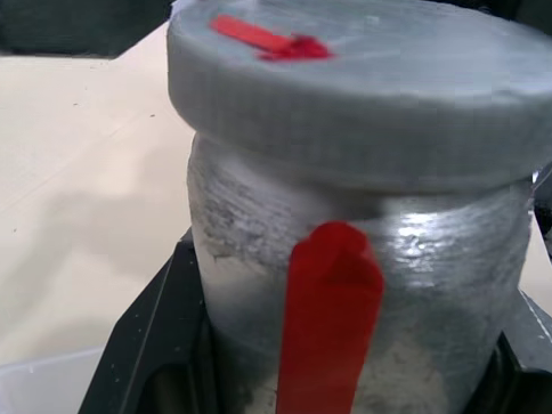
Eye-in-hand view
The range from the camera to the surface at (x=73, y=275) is 301mm.
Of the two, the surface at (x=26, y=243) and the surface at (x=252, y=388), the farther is the surface at (x=26, y=243).
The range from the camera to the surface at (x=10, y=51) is 64mm.
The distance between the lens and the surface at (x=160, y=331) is 63mm.
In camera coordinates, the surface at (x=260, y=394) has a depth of 62mm.
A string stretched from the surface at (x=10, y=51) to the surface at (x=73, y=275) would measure 265mm.
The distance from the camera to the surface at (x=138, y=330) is 64mm.
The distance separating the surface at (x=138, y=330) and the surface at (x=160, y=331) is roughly 3mm.
